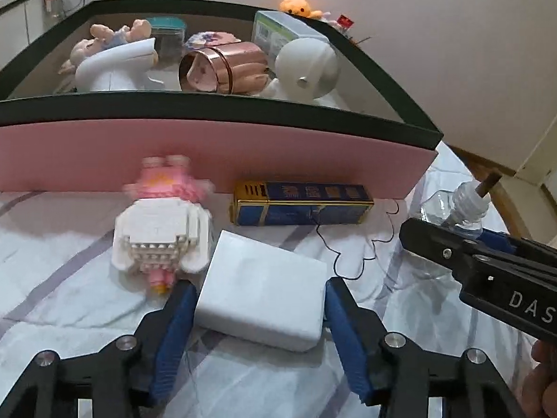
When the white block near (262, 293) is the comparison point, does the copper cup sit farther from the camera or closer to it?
Farther.
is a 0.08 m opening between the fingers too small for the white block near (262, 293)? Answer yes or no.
No.
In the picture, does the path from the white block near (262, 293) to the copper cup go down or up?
Up.
